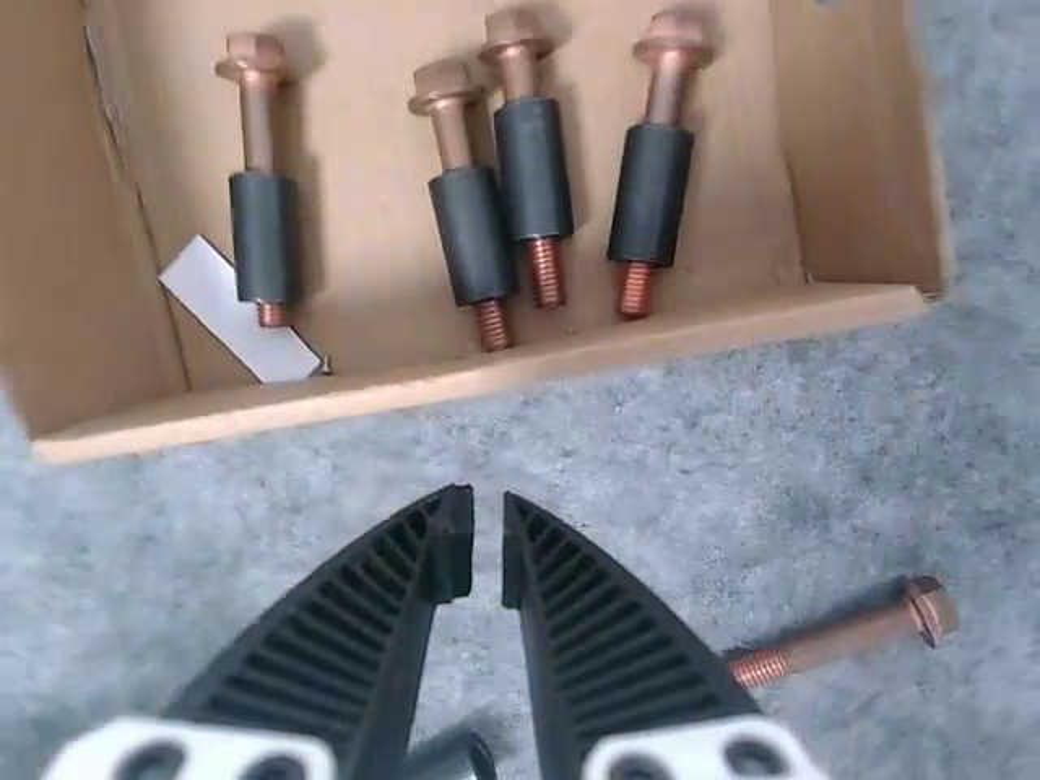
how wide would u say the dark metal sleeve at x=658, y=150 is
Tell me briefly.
The real width of the dark metal sleeve at x=658, y=150 is roughly 1.7 cm.

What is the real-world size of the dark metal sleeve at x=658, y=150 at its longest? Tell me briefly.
The actual length of the dark metal sleeve at x=658, y=150 is close to 3.4 cm.

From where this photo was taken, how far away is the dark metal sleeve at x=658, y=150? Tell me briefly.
Looking through the camera, the dark metal sleeve at x=658, y=150 is about 18.9 cm away.

